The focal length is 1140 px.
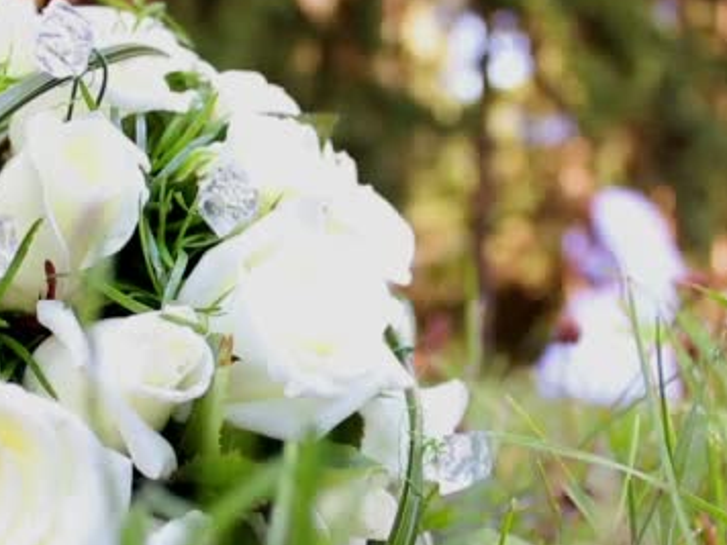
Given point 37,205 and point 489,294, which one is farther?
point 489,294

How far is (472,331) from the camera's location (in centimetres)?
86

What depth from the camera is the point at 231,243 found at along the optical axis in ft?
1.30

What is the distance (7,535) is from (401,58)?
3.17m

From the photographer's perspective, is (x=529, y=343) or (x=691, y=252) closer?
(x=529, y=343)

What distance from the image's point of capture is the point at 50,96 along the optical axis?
0.42m

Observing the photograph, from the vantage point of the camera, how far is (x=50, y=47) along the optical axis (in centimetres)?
38

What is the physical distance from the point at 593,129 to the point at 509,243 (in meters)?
1.41

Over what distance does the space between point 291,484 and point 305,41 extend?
265 cm

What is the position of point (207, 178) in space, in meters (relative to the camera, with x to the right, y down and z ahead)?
(-0.05, -0.03, 0.41)

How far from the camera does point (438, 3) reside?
3396 mm

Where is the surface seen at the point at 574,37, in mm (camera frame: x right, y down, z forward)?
(547, -608, 2938)

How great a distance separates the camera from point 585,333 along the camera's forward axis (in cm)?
73

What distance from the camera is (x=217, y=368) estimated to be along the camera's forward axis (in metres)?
0.37

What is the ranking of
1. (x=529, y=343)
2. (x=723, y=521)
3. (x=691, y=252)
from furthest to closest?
1. (x=691, y=252)
2. (x=529, y=343)
3. (x=723, y=521)

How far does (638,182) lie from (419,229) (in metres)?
0.89

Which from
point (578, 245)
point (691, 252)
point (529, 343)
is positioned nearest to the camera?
point (529, 343)

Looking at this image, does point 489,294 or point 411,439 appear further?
point 489,294

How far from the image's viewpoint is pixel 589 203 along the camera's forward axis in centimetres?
400

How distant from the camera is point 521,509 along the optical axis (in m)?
0.55

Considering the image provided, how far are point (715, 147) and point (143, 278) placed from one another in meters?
3.13

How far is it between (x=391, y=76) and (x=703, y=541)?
2.79 meters

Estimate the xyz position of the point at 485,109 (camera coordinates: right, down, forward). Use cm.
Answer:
(33, -44, 307)
